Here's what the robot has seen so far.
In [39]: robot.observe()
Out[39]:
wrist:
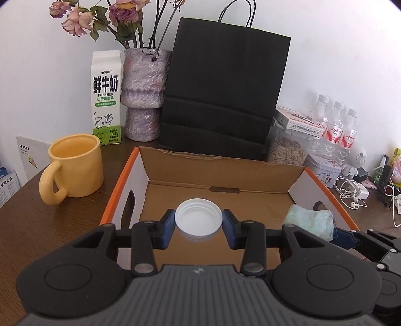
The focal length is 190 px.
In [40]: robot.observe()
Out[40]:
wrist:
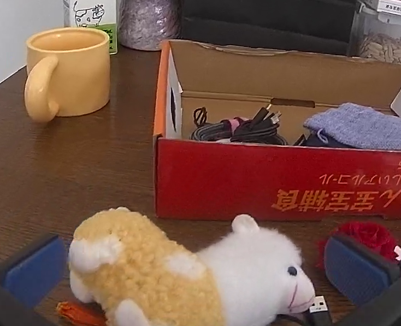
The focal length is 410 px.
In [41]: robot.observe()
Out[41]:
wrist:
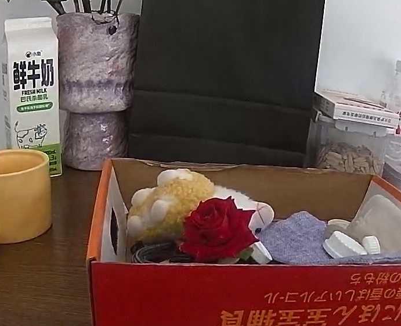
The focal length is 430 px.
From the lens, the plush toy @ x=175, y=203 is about 36.5 cm away.
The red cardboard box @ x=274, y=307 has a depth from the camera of 28.6 cm.
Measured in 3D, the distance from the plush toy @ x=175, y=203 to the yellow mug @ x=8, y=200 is 17.2 cm.
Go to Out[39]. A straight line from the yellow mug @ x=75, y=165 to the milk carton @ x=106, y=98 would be 21.0 cm long.
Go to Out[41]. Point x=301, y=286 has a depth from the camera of 28.3 cm.
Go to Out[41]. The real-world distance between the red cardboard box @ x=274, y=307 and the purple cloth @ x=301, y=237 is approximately 10.9 cm.
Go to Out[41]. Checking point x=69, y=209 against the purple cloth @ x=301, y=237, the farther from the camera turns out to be point x=69, y=209.
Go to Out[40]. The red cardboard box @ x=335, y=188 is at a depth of 29.3 cm.
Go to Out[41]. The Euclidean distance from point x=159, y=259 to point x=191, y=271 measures 9.9 cm.
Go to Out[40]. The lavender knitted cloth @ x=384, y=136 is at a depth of 32.8 cm.
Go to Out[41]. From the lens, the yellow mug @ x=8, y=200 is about 40.0 cm away.
